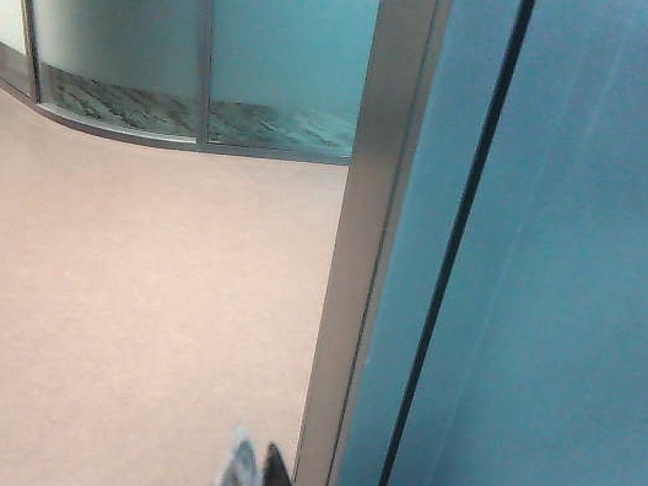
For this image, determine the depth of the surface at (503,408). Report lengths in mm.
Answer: 275
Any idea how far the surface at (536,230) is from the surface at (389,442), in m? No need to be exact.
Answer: 0.12
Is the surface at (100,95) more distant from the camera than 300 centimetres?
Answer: No.
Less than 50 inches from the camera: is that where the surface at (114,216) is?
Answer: No.
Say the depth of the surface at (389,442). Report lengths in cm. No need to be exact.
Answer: 27
